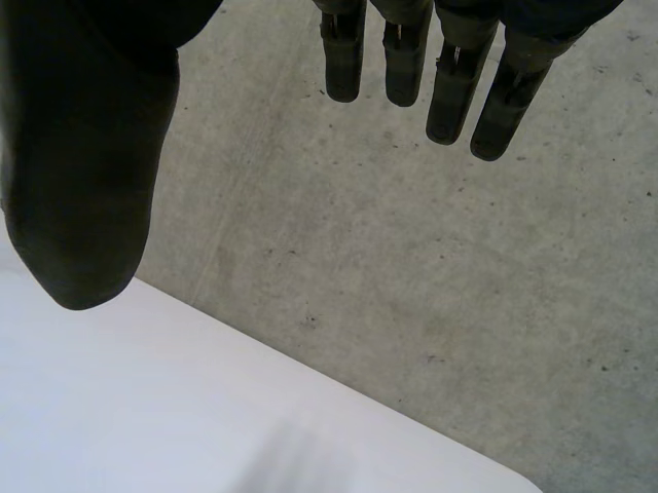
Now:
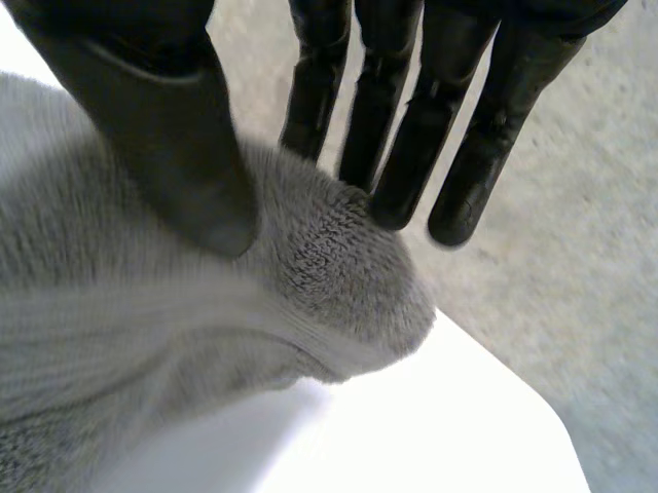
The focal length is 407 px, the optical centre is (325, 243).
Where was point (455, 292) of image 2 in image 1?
[418, 397]
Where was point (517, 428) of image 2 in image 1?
out of view
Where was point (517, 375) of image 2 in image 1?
[495, 460]
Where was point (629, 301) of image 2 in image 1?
[561, 368]
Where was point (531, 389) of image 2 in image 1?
[510, 471]
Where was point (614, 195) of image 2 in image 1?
[517, 285]
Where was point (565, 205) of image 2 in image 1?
[483, 301]
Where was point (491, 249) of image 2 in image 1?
[436, 351]
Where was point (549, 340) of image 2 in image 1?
[510, 420]
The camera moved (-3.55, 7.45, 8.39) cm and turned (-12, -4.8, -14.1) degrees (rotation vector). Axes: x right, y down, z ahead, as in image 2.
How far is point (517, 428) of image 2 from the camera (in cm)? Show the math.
Match in image 1: out of view, so can't triangulate
Depth by eye: about 46.1 cm
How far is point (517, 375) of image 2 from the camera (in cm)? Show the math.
Match in image 1: (495, 460)
Lens distortion: small
Without the rotation = (495, 460) rotated by (12, 4.8, 14.1) degrees = (473, 401)
Parallax in x = 473 - 517 = -44 px
Pixels from centre = 473 - 325 = 148 px
Depth = (focal length * move right - pixels from centre * move ahead) / parallax = (407 * (-3.55) - 148 * 8.39) / (-44) = (-1444.85 - 1241.72) / (-44) = -2686.57 / (-44) = 61.1 cm
